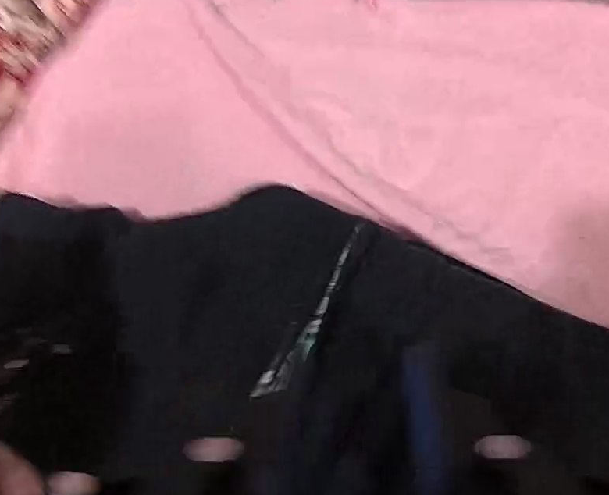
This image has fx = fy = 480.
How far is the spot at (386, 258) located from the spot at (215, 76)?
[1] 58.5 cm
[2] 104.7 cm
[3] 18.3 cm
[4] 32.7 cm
[3] 18.3 cm

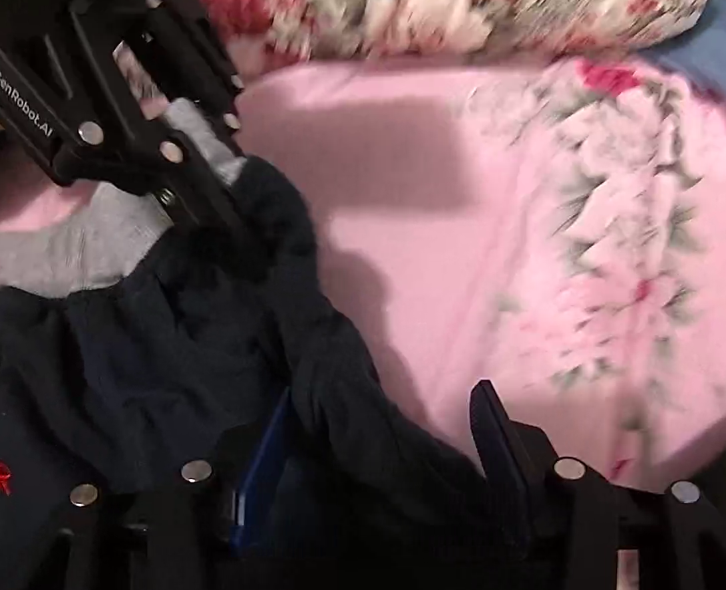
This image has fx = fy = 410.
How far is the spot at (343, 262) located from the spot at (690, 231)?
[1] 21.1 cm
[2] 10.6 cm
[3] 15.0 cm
[1] 21.1 cm

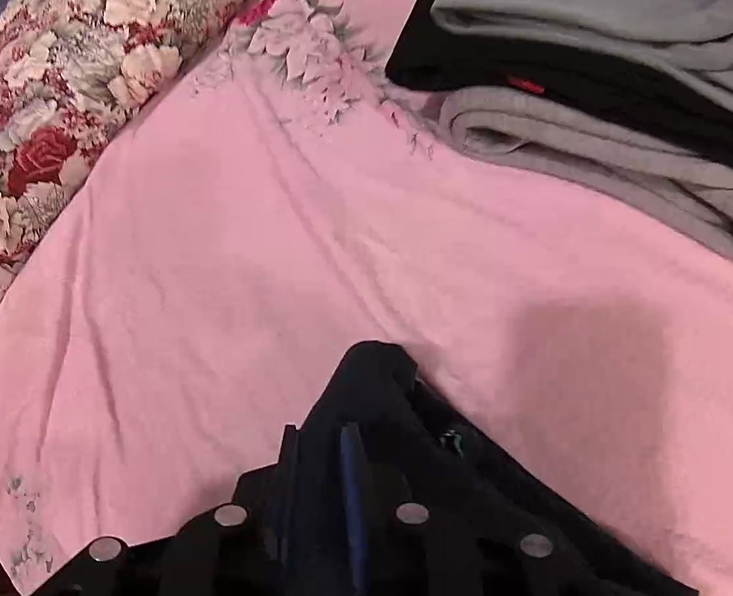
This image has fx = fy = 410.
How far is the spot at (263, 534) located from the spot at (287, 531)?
0.5 cm

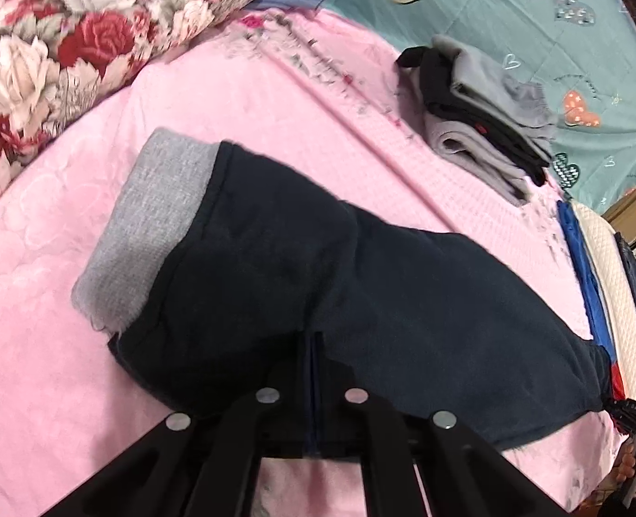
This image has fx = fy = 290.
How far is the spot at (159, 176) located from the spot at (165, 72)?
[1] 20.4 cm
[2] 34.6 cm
[1] 20.4 cm

